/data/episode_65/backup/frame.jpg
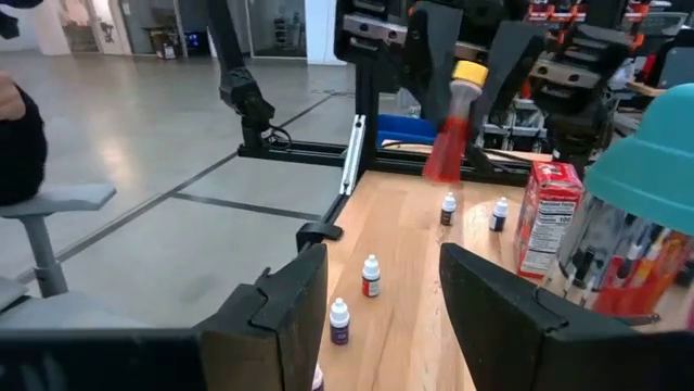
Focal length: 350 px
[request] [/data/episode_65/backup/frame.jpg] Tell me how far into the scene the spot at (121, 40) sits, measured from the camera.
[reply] The z-distance from the camera to the spot at (121, 40) is 5744 millimeters.
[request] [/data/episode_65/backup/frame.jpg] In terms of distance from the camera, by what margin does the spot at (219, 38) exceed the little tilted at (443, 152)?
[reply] Seen from the camera, the spot at (219, 38) lies further off than the little tilted at (443, 152) by about 479 millimeters.
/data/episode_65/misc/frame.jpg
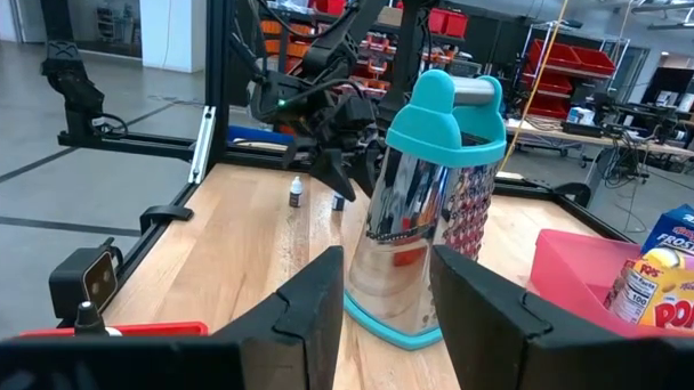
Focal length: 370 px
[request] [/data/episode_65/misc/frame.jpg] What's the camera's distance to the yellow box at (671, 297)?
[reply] The camera sees the yellow box at (671, 297) at a depth of 319 millimeters.
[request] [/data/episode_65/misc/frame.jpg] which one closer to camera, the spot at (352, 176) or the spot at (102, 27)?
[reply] Comparing the spot at (352, 176) with the spot at (102, 27), the nearer to the camera is the spot at (352, 176).
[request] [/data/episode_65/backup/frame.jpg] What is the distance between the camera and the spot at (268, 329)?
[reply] The range from the camera to the spot at (268, 329) is 58 millimeters.
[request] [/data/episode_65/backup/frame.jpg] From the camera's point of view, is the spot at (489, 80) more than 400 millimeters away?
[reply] no
